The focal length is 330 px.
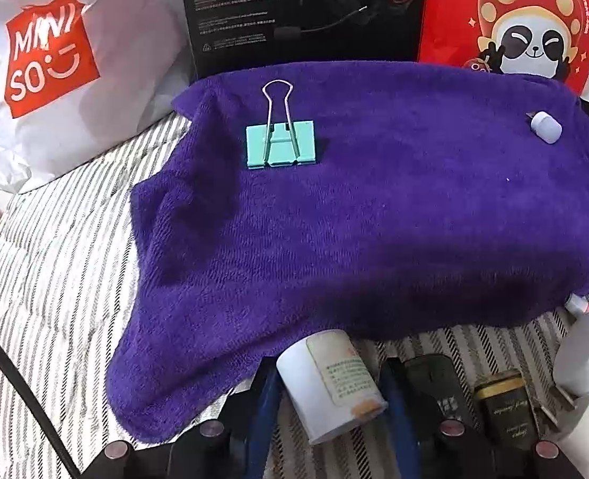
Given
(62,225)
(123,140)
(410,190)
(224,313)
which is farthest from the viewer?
(123,140)

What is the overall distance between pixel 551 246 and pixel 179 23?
327 mm

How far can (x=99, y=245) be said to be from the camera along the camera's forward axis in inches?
7.14

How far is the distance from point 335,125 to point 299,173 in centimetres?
6.2

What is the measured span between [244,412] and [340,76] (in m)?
0.241

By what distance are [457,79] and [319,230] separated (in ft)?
0.651

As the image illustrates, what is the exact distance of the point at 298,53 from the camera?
0.858 feet

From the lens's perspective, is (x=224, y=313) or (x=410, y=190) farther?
(x=410, y=190)

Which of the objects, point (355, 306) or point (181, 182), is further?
point (181, 182)

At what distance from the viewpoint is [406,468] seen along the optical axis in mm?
66

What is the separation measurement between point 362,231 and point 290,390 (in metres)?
0.087

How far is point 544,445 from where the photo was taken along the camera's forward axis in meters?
0.052

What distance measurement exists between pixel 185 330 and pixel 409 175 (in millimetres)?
150

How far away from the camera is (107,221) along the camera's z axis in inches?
7.68

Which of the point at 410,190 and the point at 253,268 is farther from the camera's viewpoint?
the point at 410,190

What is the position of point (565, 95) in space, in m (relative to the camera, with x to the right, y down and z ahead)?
(0.254, -0.155, 0.212)

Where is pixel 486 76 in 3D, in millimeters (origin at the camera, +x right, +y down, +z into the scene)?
(164, -154, 228)

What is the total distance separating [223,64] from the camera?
0.262m

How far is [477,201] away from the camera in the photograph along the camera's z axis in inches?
6.57

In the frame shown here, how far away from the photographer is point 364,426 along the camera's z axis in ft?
0.341

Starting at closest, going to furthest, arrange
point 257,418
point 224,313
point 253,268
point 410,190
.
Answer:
point 257,418
point 224,313
point 253,268
point 410,190

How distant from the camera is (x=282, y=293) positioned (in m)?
0.102

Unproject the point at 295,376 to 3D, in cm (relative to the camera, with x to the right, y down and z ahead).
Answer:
(0.0, 4.4, 9.9)
